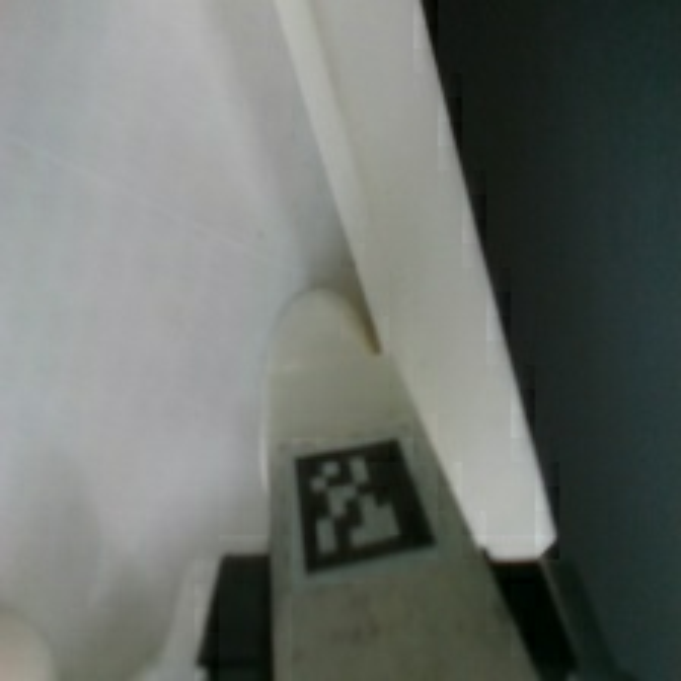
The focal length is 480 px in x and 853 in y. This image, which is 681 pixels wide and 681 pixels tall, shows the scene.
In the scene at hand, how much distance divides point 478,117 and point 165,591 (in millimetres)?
125

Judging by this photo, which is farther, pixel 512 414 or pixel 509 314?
pixel 509 314

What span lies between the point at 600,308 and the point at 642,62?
42 mm

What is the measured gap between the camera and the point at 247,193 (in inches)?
5.17

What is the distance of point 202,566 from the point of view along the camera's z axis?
0.15m

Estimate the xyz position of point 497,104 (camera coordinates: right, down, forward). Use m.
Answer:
(0.043, -0.036, 0.135)

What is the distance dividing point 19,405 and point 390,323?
106 mm

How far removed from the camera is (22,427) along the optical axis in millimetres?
137

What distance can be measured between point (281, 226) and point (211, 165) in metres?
0.02

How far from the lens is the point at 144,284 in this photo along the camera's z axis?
0.13 meters

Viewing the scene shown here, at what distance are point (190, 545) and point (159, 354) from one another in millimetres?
36

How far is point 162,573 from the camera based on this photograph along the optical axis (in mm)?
151

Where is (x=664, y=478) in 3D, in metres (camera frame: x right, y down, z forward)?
(0.109, 0.028, 0.165)

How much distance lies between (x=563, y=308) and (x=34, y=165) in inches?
5.96

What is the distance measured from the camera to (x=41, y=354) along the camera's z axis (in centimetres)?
13.4

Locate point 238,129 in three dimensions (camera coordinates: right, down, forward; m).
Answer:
(-0.028, -0.031, 0.128)

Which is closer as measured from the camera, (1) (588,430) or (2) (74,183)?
(2) (74,183)

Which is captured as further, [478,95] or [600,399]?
[600,399]

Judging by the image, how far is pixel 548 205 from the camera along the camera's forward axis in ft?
0.47

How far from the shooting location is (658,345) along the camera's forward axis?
0.15m

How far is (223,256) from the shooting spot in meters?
0.13
